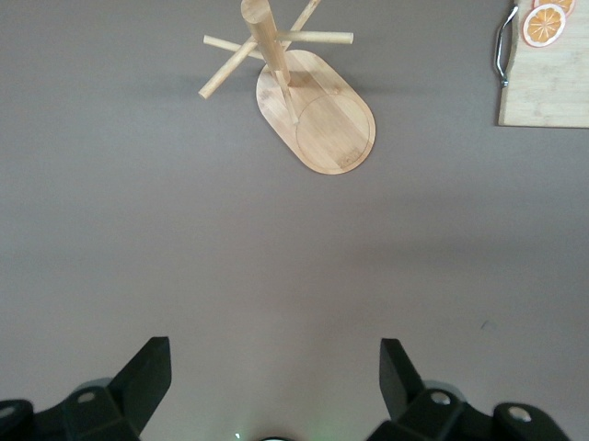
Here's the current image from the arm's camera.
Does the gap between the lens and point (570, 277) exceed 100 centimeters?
no
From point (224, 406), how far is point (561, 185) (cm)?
The distance from point (224, 406) to point (561, 185) is 73.2 centimeters.
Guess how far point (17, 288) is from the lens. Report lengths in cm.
Along the camera's viewing axis, point (17, 288) is 66.0 centimeters out.
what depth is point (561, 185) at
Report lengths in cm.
The z-distance from the camera to point (561, 185) is 59.4 centimeters.
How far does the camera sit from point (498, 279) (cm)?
From the lens, point (498, 279) is about 62.9 centimeters away.
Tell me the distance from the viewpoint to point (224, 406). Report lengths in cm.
Seen from the camera, point (224, 406) lies at a depth of 69.5 centimeters.
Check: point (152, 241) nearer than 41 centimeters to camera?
no
